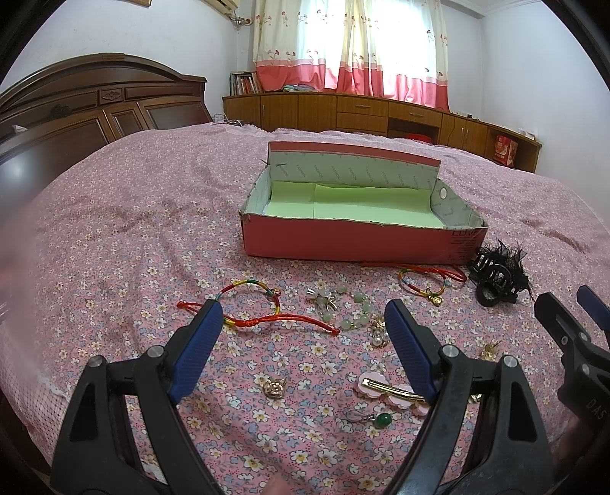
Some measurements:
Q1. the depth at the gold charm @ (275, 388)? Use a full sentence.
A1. In camera coordinates, the gold charm @ (275, 388) has a depth of 13.0 centimetres.

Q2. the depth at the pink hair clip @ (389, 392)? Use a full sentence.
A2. In camera coordinates, the pink hair clip @ (389, 392) has a depth of 12.0 centimetres.

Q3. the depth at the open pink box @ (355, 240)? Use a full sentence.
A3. In camera coordinates, the open pink box @ (355, 240) has a depth of 21.3 centimetres.

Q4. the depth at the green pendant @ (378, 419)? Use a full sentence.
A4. In camera coordinates, the green pendant @ (378, 419) has a depth of 10.7 centimetres.

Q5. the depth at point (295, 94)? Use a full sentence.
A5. In camera coordinates, point (295, 94) has a depth of 190.3 centimetres.

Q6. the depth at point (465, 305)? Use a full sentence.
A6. In camera coordinates, point (465, 305) has a depth of 17.9 centimetres.

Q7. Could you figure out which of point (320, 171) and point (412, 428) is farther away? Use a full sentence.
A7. Of point (320, 171) and point (412, 428), the one with the larger depth is point (320, 171).

